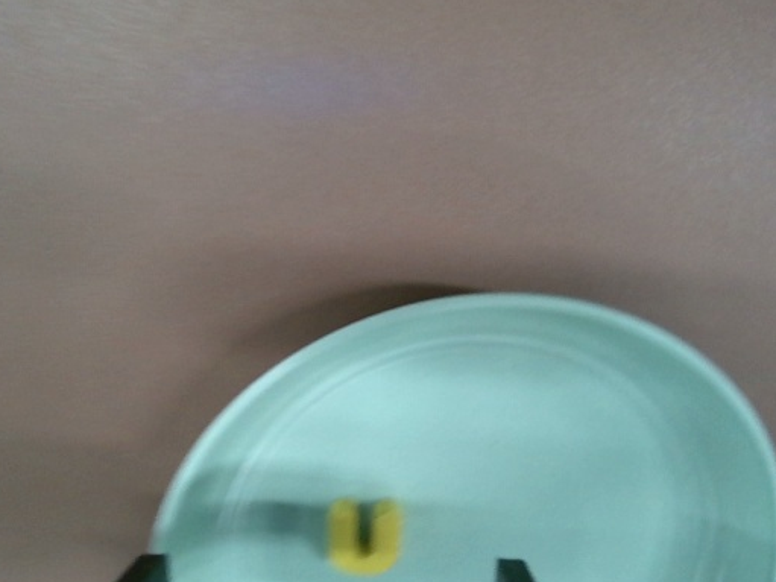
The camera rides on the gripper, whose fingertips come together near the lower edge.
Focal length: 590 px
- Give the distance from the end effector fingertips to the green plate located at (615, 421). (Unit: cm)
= 9.8
